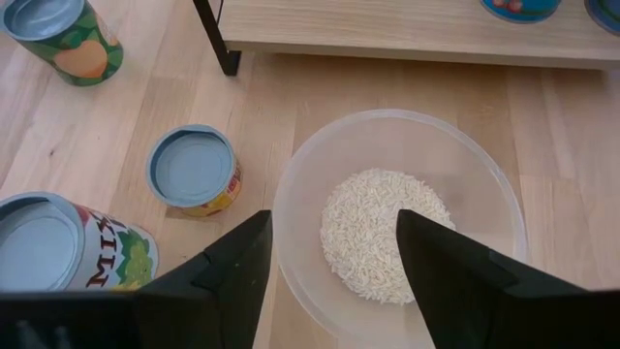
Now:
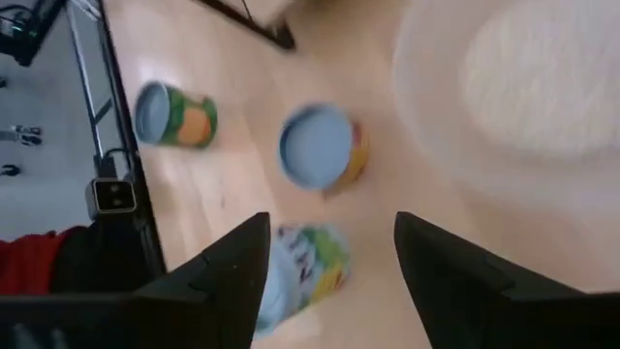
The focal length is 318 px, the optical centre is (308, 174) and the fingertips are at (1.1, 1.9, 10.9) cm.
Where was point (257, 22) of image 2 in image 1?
[219, 31]
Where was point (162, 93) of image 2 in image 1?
[77, 3]
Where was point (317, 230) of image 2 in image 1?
[141, 239]
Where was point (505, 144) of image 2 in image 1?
[328, 262]
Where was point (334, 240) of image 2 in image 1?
[149, 259]
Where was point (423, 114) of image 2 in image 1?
[291, 204]
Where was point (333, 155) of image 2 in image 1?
[202, 184]
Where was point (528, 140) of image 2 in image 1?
[344, 267]
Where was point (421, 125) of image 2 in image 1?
[285, 211]
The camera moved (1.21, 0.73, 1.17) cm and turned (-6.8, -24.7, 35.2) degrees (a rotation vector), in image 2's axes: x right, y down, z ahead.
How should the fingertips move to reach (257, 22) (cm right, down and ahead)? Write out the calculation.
Match in image 1: (219, 31)
Lens distortion: small
With the camera's turn undone = (219, 31) rotated by (6.8, 24.7, -35.2) degrees = (274, 35)
Parallax in x = 274 - 257 = 17 px
Pixels from centre = 274 - 308 = -34 px
Depth = (focal length * move right - pixels from centre * move ahead) / parallax = (318 * 1.21 - (-34) * 1.17) / 17 = (384.78 - (-39.78)) / 17 = 424.56 / 17 = 25.0 cm
Right of the camera = (x - centre x) * depth / focal length = (257 - 308) * 25.0 / 318 = -4.0 cm
Down from the camera = (y - centre y) * depth / focal length = (22 - 174) * 25.0 / 318 = -11.9 cm
Offset = (right, down, depth) - fingertips = (-4.0, -11.9, 25.0) - (1.1, 1.9, 10.9) = (-5.1, -13.8, 14.1) cm
Between the fingers? no
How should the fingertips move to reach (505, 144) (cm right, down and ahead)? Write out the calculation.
Match in image 1: (328, 262)
Lens distortion: small, but the shift is too small to rely on once the turn is undone
Depth ~ 18.3 cm
Right of the camera = (x - centre x) * depth / focal length = (505 - 308) * 18.3 / 318 = 11.3 cm
Down from the camera = (y - centre y) * depth / focal length = (144 - 174) * 18.3 / 318 = -1.7 cm
Offset = (right, down, depth) - fingertips = (11.3, -1.7, 18.3) - (1.1, 1.9, 10.9) = (10.2, -3.6, 7.4) cm
Between the fingers? no
